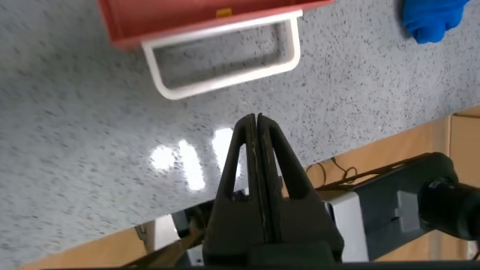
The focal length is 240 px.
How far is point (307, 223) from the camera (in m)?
0.07
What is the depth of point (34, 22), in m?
0.21
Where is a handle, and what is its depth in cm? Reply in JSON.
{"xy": [241, 76], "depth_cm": 23.9}
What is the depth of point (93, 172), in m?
0.25
